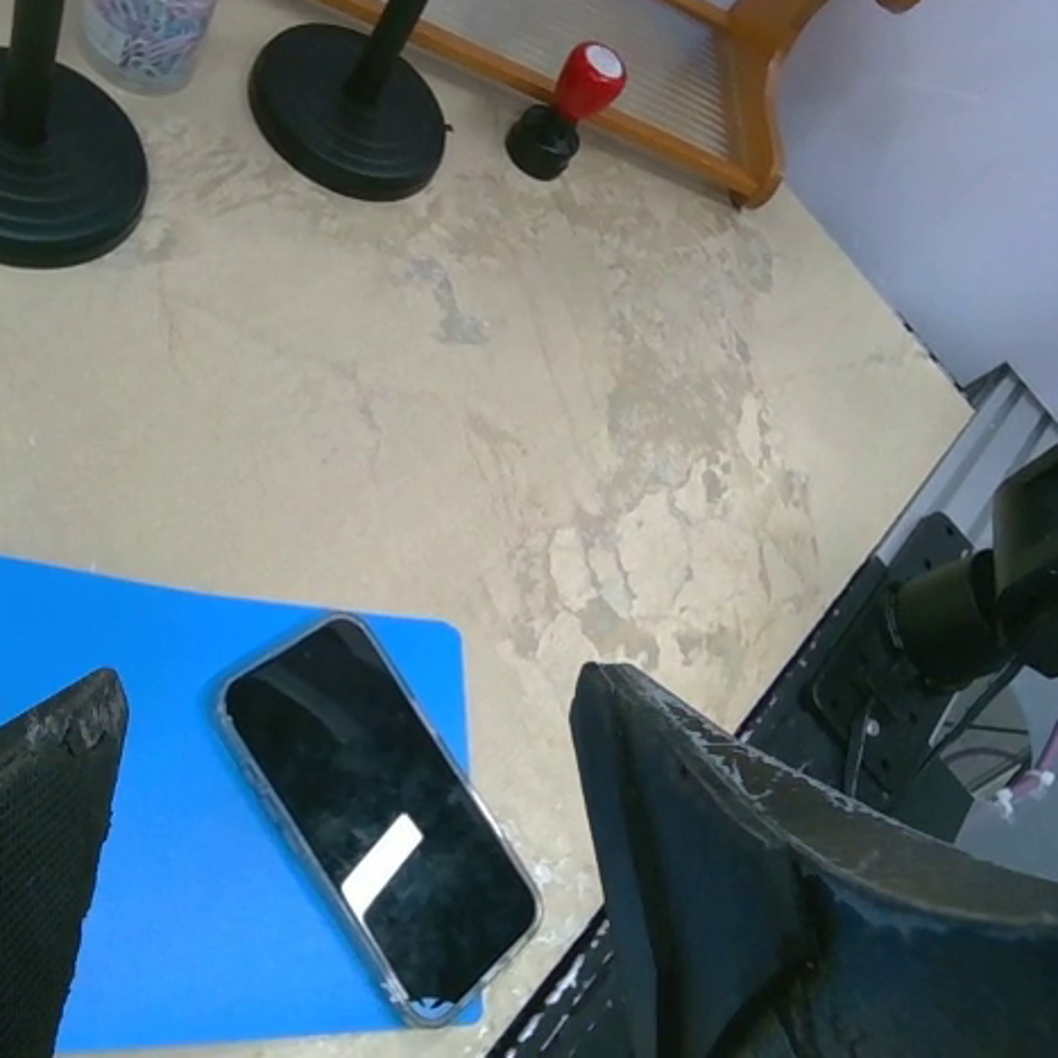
What's the physical length of the phone at (x=381, y=818)?
14.9cm
will need to grip the phone at (x=381, y=818), how wide is it
7.1cm
please estimate depth for the tall stand at (x=7, y=150)
41.3cm
Where along the depth axis is the phone at (x=381, y=818), counting from the camera?
37.4cm
